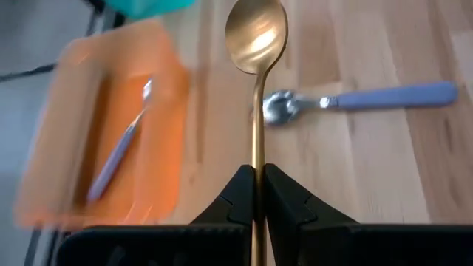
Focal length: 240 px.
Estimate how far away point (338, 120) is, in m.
0.205
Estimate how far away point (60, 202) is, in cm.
23.2
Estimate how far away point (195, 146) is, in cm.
24.3
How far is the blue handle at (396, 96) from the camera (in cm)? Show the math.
Real size: about 1.6 cm
Opposite edges: (396, 87), (398, 107)
Size in pixels = sqrt((398 - 396)^2 + (107 - 87)^2) = 20 px
Depth = focal length * real size / size in pixels = 240 * 1.6 / 20 = 19.2 cm
